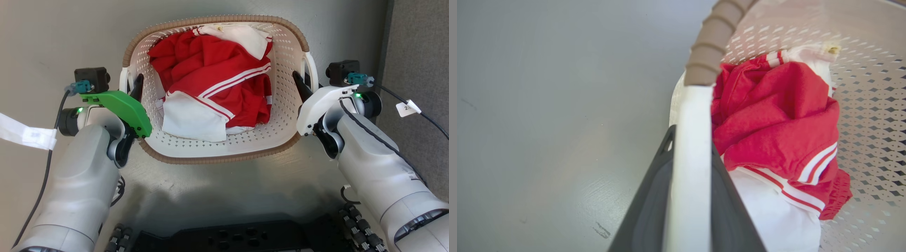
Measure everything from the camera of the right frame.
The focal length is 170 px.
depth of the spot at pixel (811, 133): 12.5 cm
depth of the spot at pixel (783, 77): 14.4 cm
